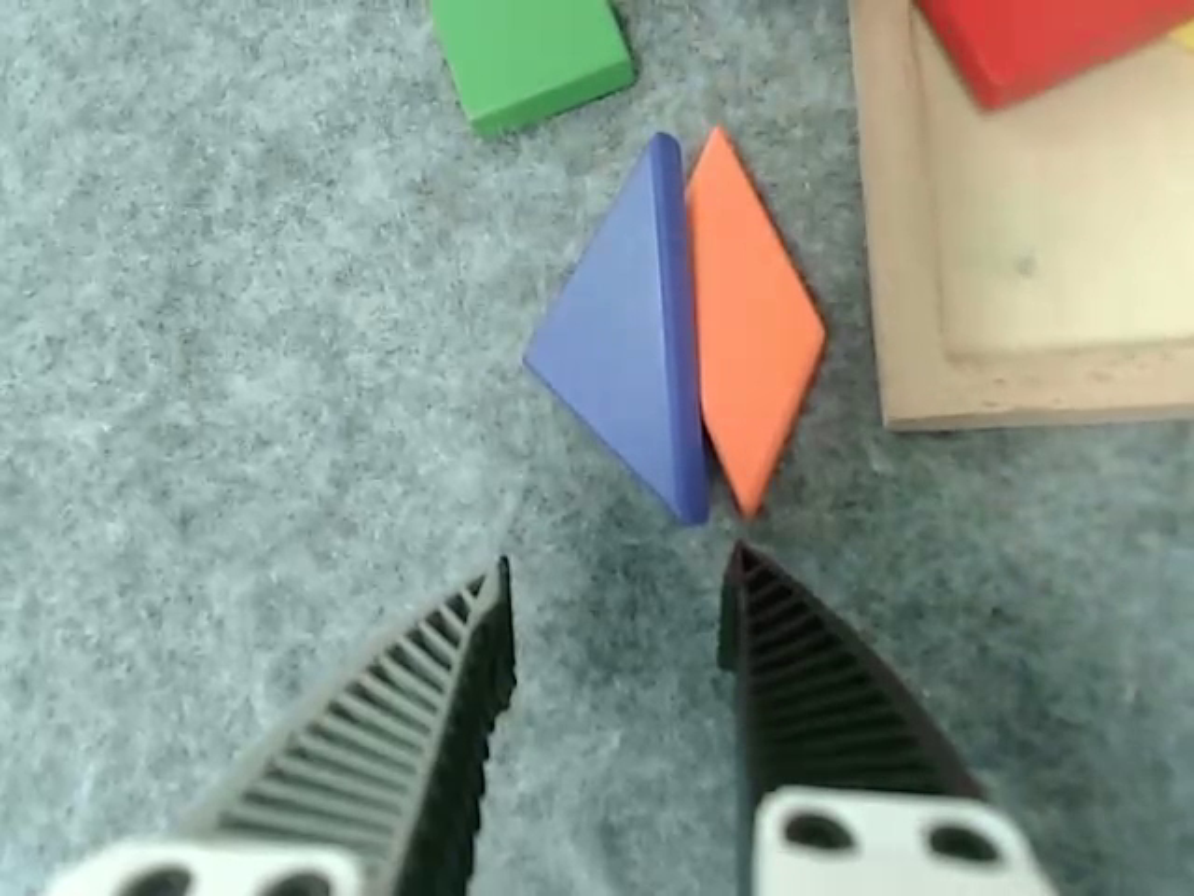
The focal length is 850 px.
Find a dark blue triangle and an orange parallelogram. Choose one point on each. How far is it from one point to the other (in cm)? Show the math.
Dark blue triangle: at (610, 350), depth ≈ 14.9 cm
Orange parallelogram: at (760, 331), depth ≈ 14.7 cm
Difference across the image ≈ 2.6 cm
Depth difference = 14.9 - 14.7 = 0.2 cm
Distance = √(difference across the image² + depth difference²) = √(2.6² + 0.2²) = 2.6 cm
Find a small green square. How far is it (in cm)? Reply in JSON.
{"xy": [528, 60], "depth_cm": 16.3}
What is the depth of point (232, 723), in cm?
15.8
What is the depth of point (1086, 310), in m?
0.15
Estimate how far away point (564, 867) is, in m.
0.14
